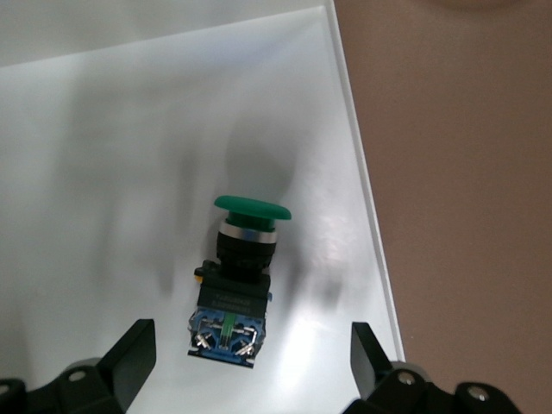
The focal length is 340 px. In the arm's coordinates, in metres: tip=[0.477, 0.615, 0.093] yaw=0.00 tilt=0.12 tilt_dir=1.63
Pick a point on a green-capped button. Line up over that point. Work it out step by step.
Green-capped button: pixel (237, 276)
Going straight down, the gripper lands at: (256, 329)
Error right in the picture ≈ -0.009 m
Error up in the picture ≈ 0.025 m
Picture right, in the arm's axes = (cos(yaw), sin(yaw)) = (cos(0.00), sin(0.00)) = (1.000, 0.000)
Picture up, in the arm's axes = (-sin(yaw), cos(yaw)) = (0.000, 1.000)
Move = error right · picture right + error up · picture up = -0.009 · (1.000, 0.000) + 0.025 · (0.000, 1.000) = (-0.009, 0.025) m
Target = tip + move = (0.477, 0.615) + (-0.009, 0.025) = (0.468, 0.640) m
Distance to move = √((-0.009)² + 0.025²) = 0.027 m
Lined up before moving (within 0.02 m)? 0.027 ≥ 0.02, so no
